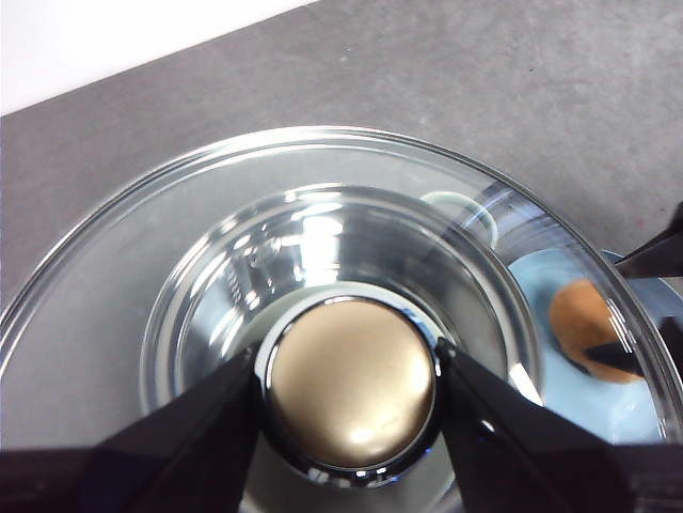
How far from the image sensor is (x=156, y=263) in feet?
0.603

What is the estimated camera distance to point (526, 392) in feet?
0.583

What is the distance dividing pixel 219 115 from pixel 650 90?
565mm

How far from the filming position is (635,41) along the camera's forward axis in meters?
0.706

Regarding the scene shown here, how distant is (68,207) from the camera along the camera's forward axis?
524mm

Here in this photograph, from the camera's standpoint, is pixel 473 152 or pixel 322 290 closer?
pixel 322 290

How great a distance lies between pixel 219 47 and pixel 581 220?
20.44 inches

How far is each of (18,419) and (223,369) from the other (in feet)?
1.282

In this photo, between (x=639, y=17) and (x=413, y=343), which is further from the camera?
(x=639, y=17)

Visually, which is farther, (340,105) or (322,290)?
(340,105)

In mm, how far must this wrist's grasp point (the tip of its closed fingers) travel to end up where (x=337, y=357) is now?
27

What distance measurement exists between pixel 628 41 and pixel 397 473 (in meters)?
0.805

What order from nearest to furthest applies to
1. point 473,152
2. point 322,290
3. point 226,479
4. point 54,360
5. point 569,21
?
point 226,479 < point 322,290 < point 54,360 < point 473,152 < point 569,21

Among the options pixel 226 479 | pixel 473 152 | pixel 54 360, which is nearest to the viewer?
pixel 226 479

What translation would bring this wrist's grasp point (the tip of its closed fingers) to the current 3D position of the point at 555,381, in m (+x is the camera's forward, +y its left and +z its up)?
(0.290, -0.179, -0.081)

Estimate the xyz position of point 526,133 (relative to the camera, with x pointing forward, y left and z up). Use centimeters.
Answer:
(59.8, -21.8, 15.3)

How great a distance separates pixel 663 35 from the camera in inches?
28.18

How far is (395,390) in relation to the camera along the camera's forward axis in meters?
0.104

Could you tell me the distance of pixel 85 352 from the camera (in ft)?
1.374

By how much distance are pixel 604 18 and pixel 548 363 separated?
0.586 meters

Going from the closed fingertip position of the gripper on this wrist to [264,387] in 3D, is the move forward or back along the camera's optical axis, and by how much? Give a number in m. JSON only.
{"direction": "back", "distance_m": 0.019}

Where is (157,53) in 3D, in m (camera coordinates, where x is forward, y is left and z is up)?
(0.661, 0.260, 0.276)

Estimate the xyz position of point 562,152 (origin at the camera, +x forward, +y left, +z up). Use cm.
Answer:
(58.3, -25.6, 12.6)

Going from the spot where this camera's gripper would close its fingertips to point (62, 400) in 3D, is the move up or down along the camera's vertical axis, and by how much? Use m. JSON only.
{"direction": "down", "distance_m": 0.092}

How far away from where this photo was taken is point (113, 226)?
181 mm

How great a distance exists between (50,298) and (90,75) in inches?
22.37

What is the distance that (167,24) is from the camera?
64.0 centimetres
